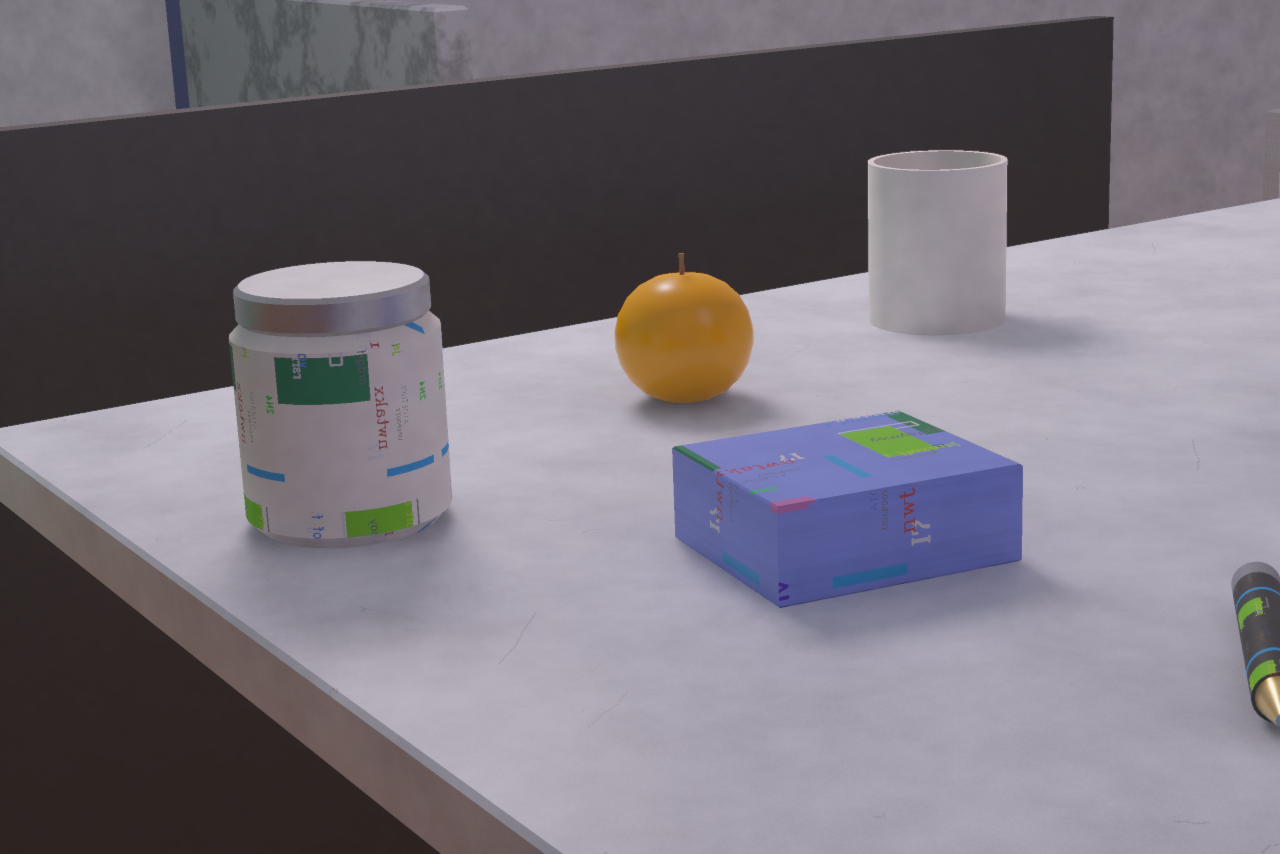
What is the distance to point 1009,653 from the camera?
25.87 inches

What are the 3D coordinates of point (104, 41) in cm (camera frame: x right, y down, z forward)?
(-102.3, -73.7, 385.5)

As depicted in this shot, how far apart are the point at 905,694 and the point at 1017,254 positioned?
2.356 ft

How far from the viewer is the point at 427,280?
793 mm

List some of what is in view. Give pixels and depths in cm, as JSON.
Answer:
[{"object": "box", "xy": [847, 506], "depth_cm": 70.5}]

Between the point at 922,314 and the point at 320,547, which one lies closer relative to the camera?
the point at 320,547

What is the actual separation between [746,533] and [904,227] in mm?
405

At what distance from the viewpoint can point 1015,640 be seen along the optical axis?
668mm

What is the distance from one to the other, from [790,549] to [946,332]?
16.47 inches

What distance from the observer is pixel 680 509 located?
2.534 ft

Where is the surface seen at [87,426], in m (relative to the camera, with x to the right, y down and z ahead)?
(-0.268, 0.000, 0.977)

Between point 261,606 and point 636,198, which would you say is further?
point 636,198

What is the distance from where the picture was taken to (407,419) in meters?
0.779

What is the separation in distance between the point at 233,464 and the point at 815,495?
12.39 inches

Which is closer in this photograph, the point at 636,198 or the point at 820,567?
the point at 820,567

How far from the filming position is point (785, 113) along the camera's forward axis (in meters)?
1.469

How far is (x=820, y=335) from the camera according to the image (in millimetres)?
1103

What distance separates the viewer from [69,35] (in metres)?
3.839
